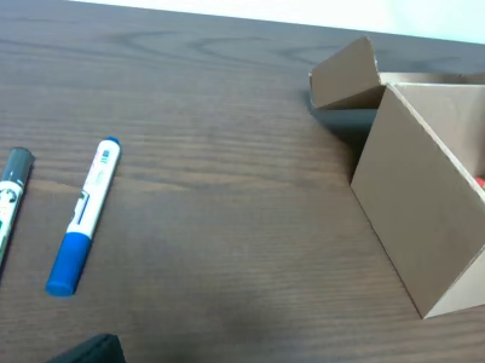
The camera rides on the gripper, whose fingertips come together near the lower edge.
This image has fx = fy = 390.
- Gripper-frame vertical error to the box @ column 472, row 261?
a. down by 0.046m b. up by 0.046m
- a. down by 0.046m
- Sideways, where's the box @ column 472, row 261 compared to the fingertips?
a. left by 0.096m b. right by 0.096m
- b. right by 0.096m
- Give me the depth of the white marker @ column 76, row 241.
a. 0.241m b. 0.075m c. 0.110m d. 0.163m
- a. 0.241m
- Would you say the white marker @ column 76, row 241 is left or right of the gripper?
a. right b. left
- b. left
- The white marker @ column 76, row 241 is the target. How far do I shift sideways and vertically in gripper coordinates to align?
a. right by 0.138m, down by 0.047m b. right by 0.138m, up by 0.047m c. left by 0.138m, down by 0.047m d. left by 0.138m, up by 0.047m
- c. left by 0.138m, down by 0.047m
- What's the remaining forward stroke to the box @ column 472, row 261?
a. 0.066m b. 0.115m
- b. 0.115m
